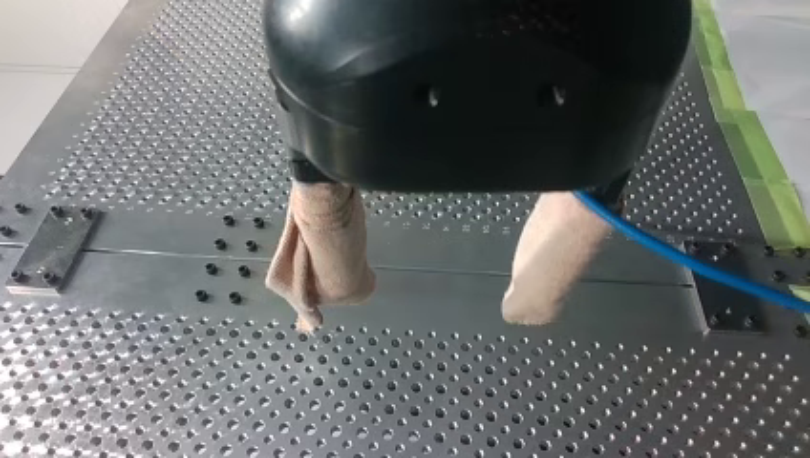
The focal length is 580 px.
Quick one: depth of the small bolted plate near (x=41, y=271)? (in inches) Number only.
20.9

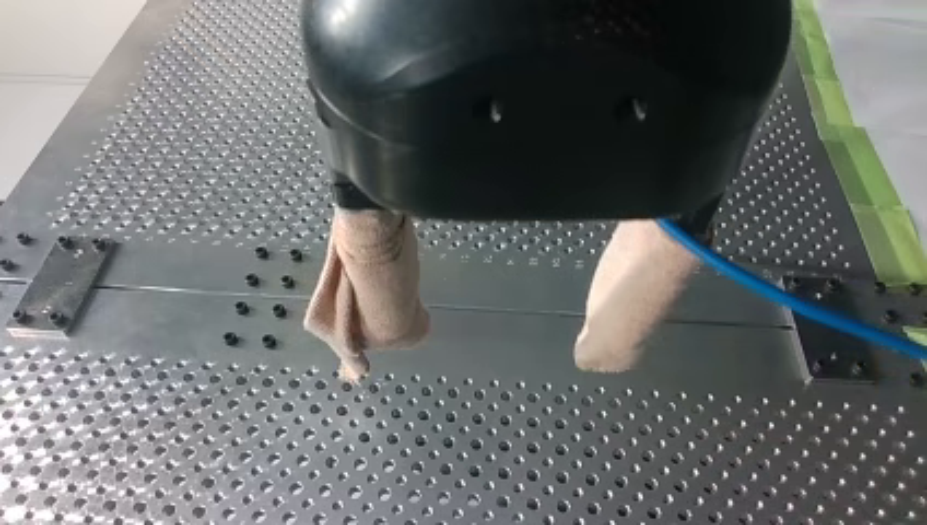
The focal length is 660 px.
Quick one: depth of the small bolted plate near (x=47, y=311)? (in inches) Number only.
20.9

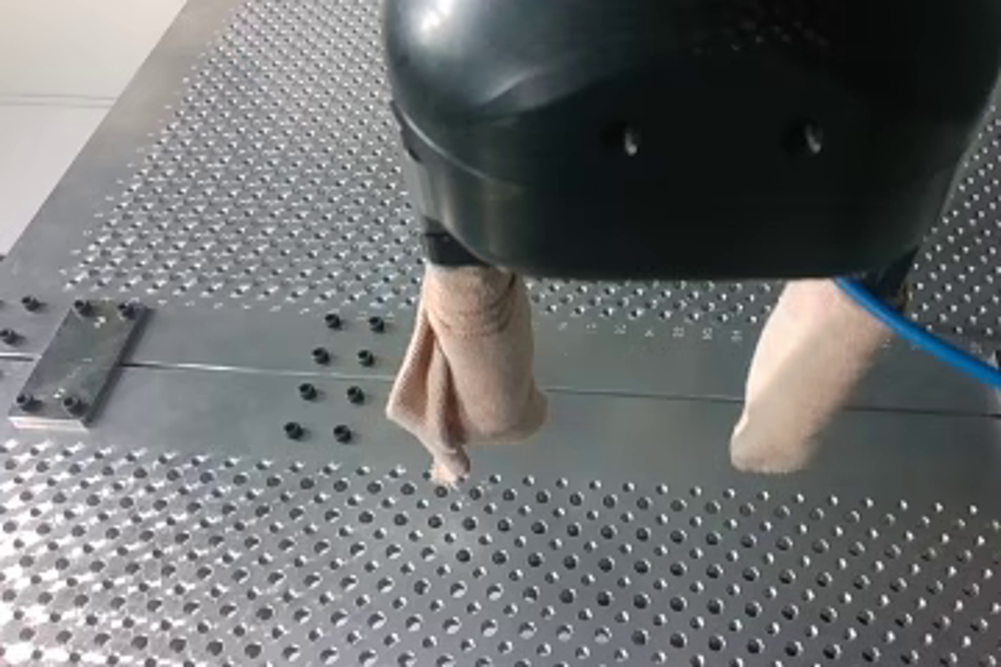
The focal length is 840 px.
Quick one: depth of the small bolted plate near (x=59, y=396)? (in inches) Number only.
20.9

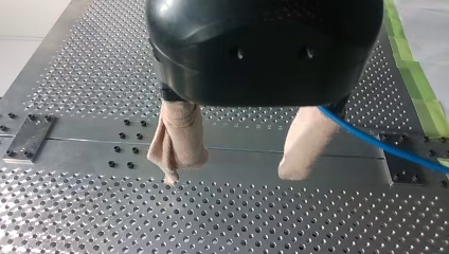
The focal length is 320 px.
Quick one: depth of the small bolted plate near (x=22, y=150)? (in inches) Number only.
20.9

